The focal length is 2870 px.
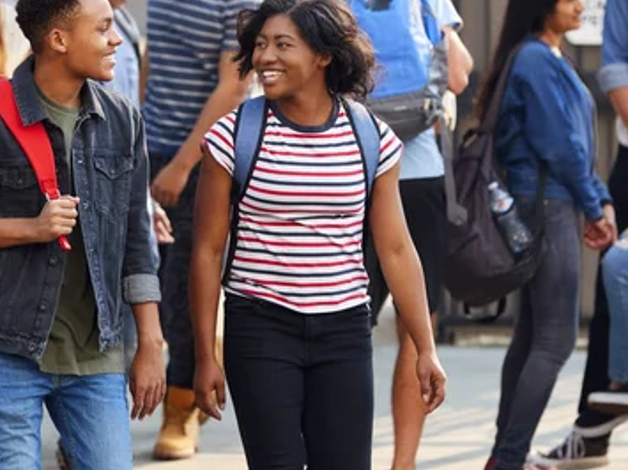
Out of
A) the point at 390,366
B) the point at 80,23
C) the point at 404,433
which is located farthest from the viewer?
the point at 390,366

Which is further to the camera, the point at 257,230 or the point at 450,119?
the point at 450,119

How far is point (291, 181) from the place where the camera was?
7.09 meters

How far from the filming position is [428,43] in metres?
9.22

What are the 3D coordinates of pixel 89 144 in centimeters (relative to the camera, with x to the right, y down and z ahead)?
(-54, -22, 692)

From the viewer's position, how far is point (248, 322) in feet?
23.4

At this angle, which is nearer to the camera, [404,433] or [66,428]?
[66,428]

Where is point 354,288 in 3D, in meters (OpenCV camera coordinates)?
(0.10, 0.14, 7.25)

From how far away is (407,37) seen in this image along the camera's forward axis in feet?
29.9

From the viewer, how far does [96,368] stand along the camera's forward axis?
22.7 ft

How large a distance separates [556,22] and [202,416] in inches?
87.9

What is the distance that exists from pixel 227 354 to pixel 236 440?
153 inches

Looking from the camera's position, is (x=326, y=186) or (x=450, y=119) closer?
(x=326, y=186)

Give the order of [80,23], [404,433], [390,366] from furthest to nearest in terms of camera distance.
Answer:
1. [390,366]
2. [404,433]
3. [80,23]

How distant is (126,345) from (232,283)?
2.86 ft

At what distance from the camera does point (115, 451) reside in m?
6.89

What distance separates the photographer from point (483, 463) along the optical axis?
10.7 m

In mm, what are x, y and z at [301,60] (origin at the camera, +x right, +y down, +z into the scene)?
(-31, -436, 7184)

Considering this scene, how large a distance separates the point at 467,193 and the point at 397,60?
0.79 meters

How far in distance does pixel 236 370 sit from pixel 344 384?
0.91 ft

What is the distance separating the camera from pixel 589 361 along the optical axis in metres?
10.7

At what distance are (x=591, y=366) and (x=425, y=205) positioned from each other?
1627 mm

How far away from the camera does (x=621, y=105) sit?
10639 millimetres
